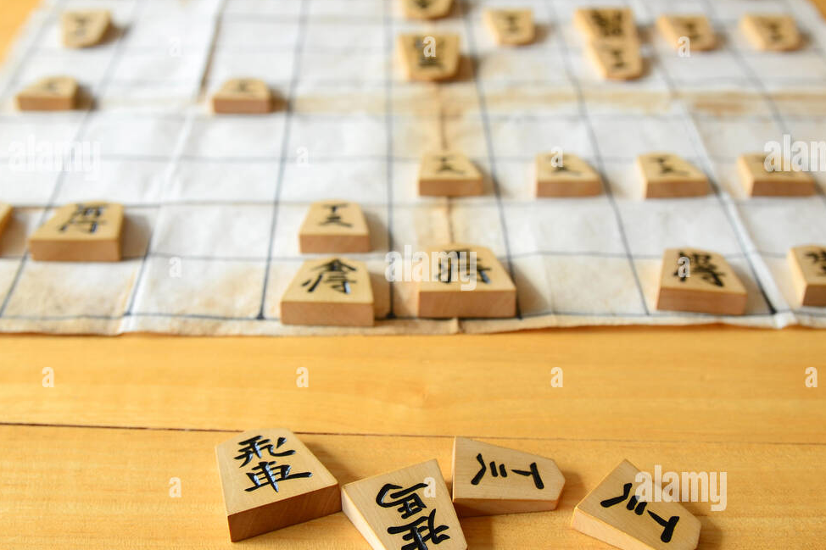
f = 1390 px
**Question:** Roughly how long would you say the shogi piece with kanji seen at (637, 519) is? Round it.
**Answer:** Approx. 1 in.

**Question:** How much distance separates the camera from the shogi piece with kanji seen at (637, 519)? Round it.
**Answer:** Approx. 11 in.

